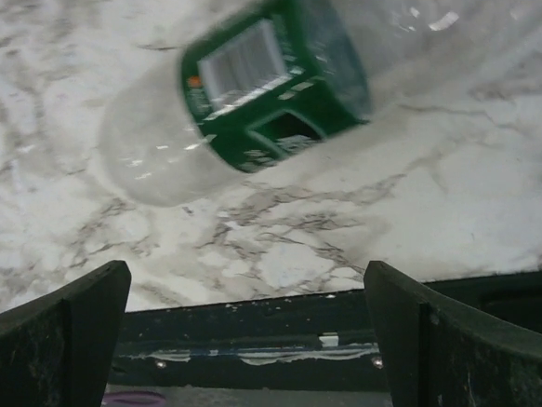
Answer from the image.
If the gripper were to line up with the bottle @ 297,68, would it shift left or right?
Horizontally, the bottle @ 297,68 is offset from the gripper to the right.
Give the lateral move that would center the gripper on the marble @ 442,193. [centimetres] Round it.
Relative to the jaws, the side-to-side position of the marble @ 442,193 is 10 cm right.
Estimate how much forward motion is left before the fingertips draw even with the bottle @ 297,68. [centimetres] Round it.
Along the tool axis, the bottle @ 297,68 sits beyond the tool tip by 4 cm.
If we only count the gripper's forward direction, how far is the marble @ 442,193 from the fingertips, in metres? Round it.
Ignoring sideways offset, the marble @ 442,193 is ahead of the fingertips along the approach axis by 0.07 m.
